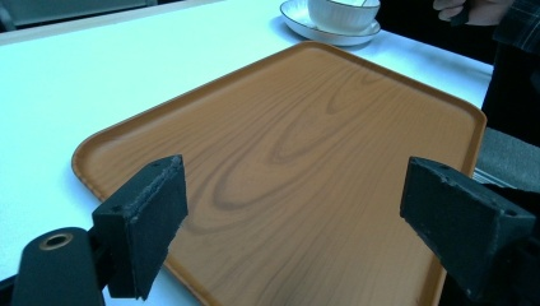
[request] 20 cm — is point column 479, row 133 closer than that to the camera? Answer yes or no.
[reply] no
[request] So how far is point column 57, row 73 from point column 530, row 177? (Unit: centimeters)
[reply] The straight-line distance between point column 57, row 73 and point column 530, row 177 is 169.6 cm.
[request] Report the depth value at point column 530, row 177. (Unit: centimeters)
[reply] The range from the camera to point column 530, row 177 is 123.3 cm.
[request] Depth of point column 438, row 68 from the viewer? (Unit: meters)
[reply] From the viewpoint of this photo, point column 438, row 68 is 0.442 m away.
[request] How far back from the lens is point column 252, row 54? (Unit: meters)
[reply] The distance from the camera to point column 252, row 54 is 0.403 m.
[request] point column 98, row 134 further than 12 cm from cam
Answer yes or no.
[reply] yes
